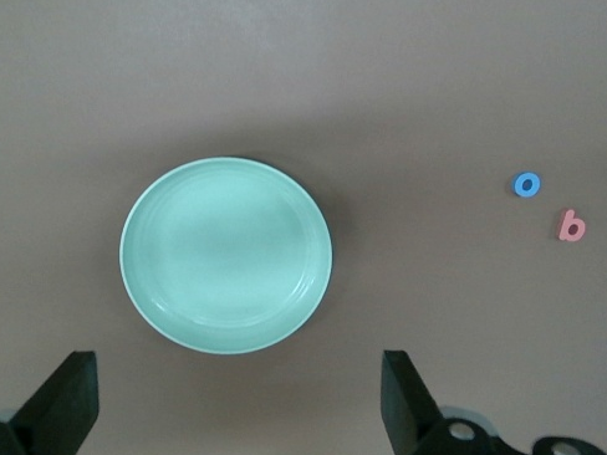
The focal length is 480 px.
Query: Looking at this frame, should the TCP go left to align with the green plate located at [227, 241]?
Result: Yes
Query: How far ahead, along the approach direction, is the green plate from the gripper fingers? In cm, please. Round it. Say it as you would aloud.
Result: Thirty-one centimetres
